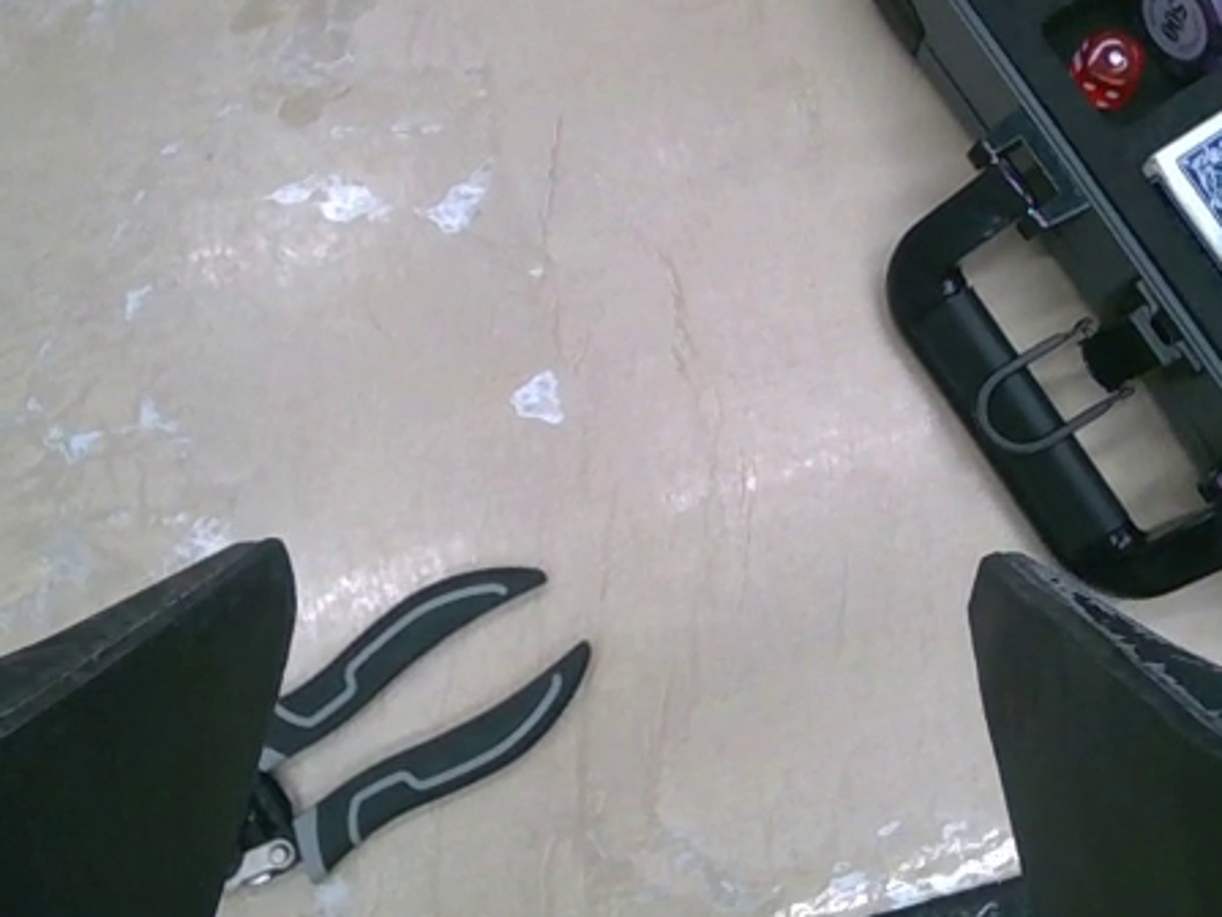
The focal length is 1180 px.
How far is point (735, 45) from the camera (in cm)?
40.5
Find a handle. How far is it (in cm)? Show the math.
Location: (413, 779)
Edges: (299, 848), (579, 683)
Apparent size = sqrt((579 - 299)^2 + (848 - 683)^2) = 325 px
Physical size: about 9.5 cm
Depth = focal length * physical size / apparent size = 1180 * 9.5 / 325 = 34.5 cm
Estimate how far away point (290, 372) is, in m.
0.379
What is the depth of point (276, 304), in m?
0.382
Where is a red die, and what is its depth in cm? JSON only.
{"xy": [1111, 61], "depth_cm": 36.0}
